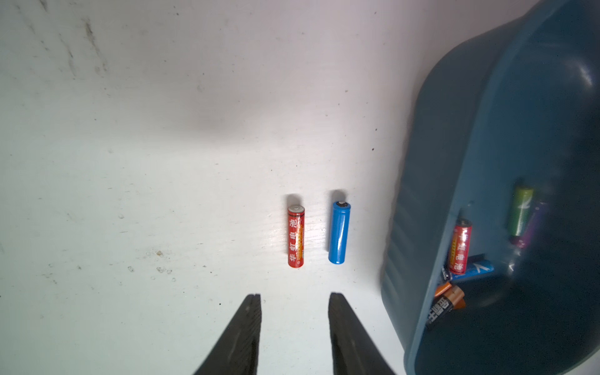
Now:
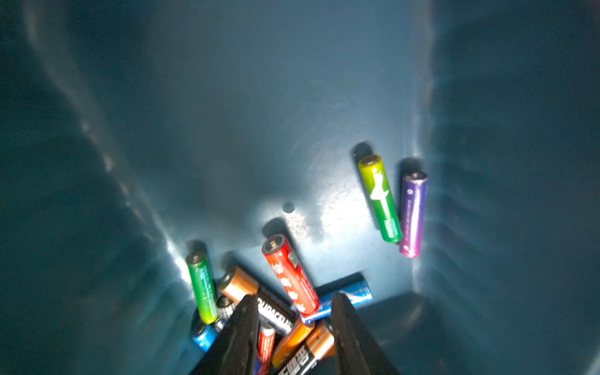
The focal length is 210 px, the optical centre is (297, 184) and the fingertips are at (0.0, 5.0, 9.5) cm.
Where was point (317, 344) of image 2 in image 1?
[454, 296]
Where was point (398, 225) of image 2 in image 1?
[524, 226]
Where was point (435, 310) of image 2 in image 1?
[519, 288]
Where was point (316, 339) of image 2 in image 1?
[451, 293]
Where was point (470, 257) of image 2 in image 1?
[556, 254]
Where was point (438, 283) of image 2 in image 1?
[527, 271]
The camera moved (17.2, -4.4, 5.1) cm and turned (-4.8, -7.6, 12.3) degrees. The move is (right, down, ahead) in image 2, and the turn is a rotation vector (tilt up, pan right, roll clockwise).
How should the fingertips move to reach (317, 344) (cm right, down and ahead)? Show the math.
Match in image 1: (454, 296)
Lens distortion: small
Without the rotation = (454, 296) rotated by (4.8, 7.6, -12.3) degrees = (517, 245)
Disparity in x = 517 - 317 = 200 px
Pixels from centre = 517 - 297 = 220 px
Depth = (focal length × move right - pixels from centre × move ahead) / disparity = (210 × 17.2 - 220 × 5.1) / 200 = (3612 - 1122) / 200 = 2490 / 200 = 12.4 cm
Right of the camera ≈ 1.2 cm
Down from the camera ≈ 8.8 cm
From the fingertips = (right, down, depth) - fingertips = (1.2, 8.8, 12.4) - (0.0, 5.0, 9.5) = (1.2, 3.8, 2.9) cm
Between the fingers? no
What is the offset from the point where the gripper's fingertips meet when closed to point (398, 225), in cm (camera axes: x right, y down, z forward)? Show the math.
Match in image 1: (524, 226)
Lens distortion: small
Without the rotation = (524, 226) rotated by (4.8, 7.6, -12.3) degrees = (596, 153)
Disparity in x = 596 - 398 = 198 px
Pixels from centre = 596 - 297 = 299 px
Depth = (focal length × move right - pixels from centre × move ahead) / disparity = (210 × 17.2 - 299 × 5.1) / 198 = (3612 - 1524.9) / 198 = 2087.1 / 198 = 10.5 cm
Right of the camera ≈ 5.1 cm
Down from the camera ≈ 1.9 cm
From the fingertips = (right, down, depth) - fingertips = (5.1, 1.9, 10.5) - (0.0, 5.0, 9.5) = (5.1, -3.1, 1.0) cm
Between the fingers? no
